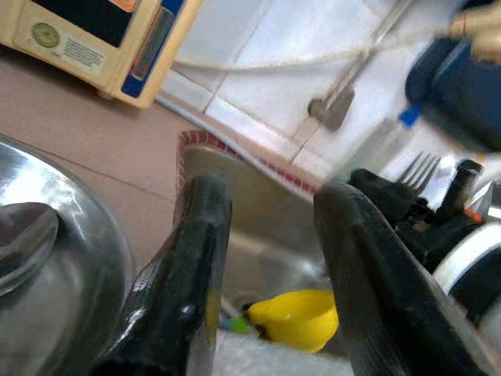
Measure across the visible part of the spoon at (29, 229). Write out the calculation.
Real span ≈ 4.0 cm
Opposite edges: (29, 202), (29, 278)
Span in pixels = 278 − 202 = 76 px
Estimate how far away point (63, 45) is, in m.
0.264
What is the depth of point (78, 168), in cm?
22.9
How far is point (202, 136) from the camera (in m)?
0.429
